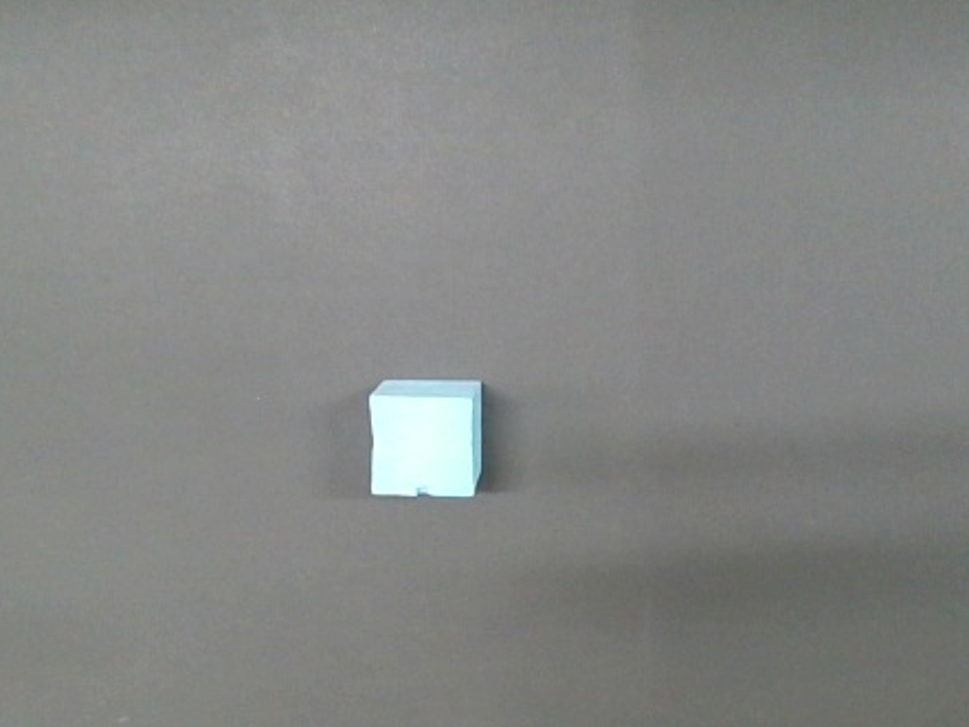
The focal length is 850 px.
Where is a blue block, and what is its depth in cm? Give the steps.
Pixel: (427, 422)
Edges: (374, 438), (480, 438)
Size in the image = 480 - 374 = 106 px
Actual size ≈ 6.3 cm
Distance = focal length × actual size / size in the image = 850 × 6.3 / 106 = 50.5 cm
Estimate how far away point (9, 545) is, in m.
0.58
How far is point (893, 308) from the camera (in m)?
0.53
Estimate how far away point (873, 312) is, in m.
0.53
